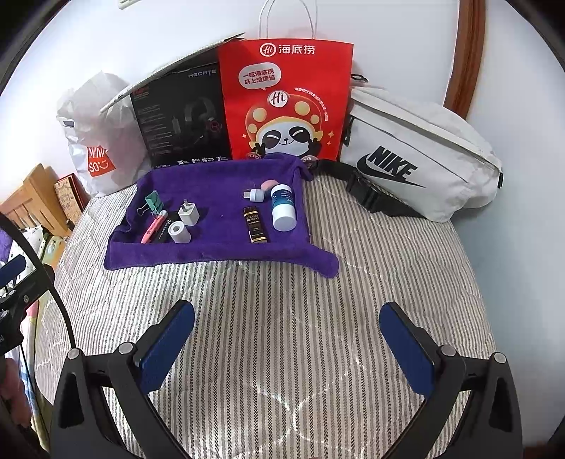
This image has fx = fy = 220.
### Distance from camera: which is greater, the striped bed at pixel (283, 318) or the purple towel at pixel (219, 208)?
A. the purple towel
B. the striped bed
A

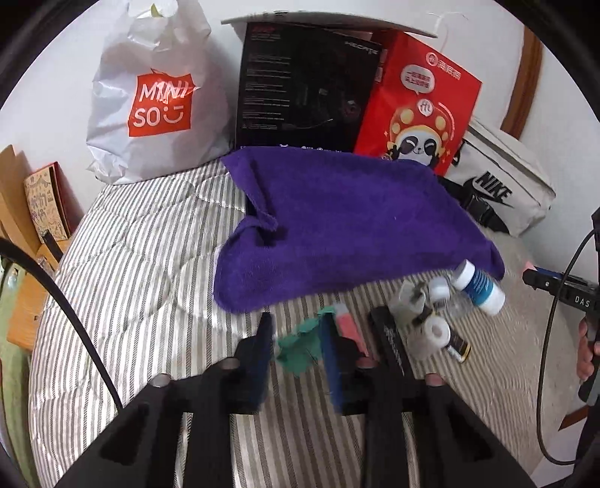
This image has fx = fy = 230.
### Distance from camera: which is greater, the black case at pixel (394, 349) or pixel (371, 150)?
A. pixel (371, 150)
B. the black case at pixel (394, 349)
A

